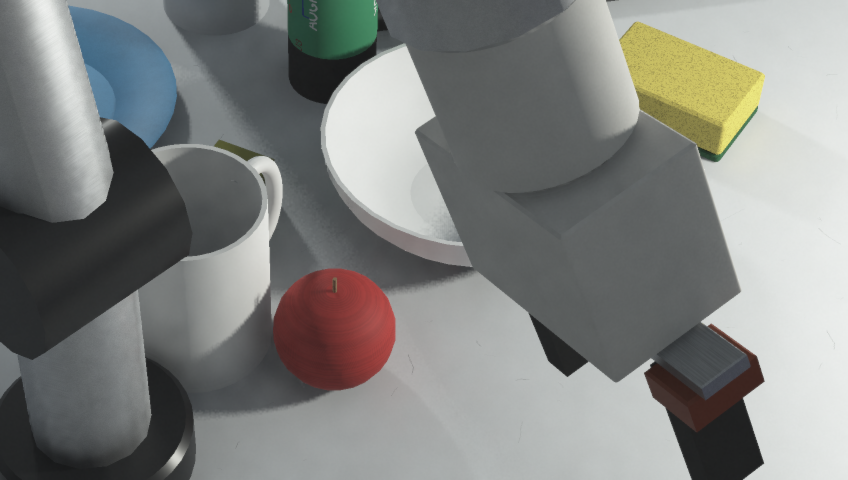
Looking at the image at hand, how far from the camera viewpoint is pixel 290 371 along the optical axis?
3.479ft

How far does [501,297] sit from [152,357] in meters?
0.220

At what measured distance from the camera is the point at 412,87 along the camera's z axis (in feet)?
4.009

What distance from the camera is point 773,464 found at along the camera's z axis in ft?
3.458

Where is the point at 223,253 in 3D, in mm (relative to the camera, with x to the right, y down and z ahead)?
(-108, 7, 998)

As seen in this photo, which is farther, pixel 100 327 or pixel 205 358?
pixel 205 358

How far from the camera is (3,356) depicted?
1.086 meters

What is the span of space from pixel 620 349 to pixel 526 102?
0.086 m

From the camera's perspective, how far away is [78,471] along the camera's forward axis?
988 millimetres

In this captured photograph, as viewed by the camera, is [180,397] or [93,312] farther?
[180,397]

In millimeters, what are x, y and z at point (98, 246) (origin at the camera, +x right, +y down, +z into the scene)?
(-154, 3, 872)

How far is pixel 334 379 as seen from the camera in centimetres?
104.6

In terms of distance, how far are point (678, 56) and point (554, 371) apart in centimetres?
26.9

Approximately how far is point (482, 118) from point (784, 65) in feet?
2.682

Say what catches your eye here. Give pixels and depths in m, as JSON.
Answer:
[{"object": "mug", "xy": [220, 289], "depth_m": 1.017}]

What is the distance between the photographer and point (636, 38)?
1258 mm

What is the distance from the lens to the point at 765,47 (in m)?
1.310

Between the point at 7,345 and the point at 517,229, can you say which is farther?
the point at 7,345
